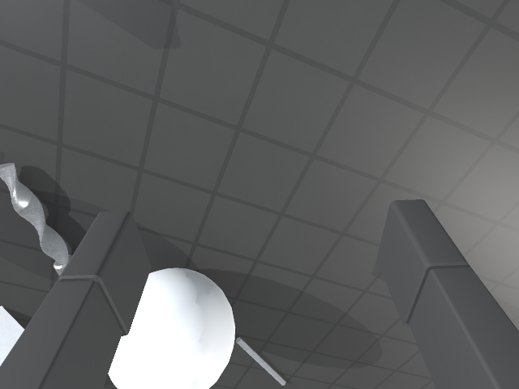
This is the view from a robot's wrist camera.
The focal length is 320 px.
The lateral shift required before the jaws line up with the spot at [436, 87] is 3 inches right.
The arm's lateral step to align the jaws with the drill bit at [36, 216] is 4 inches left.
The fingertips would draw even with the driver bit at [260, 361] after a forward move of 2 inches.
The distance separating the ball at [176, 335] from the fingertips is 3 inches.
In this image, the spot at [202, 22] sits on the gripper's left.
